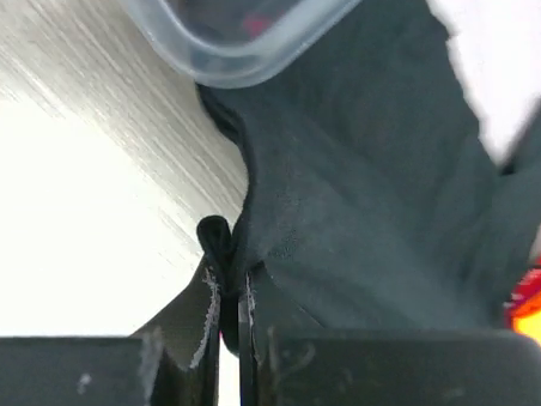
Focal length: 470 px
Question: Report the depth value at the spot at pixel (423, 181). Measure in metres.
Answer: 0.458 metres

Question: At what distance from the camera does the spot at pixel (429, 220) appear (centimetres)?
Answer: 48.7 centimetres

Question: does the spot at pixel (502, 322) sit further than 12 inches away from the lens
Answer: yes

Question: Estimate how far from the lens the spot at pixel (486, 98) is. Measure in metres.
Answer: 0.472 metres

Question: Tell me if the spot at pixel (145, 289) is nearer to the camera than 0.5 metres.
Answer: yes

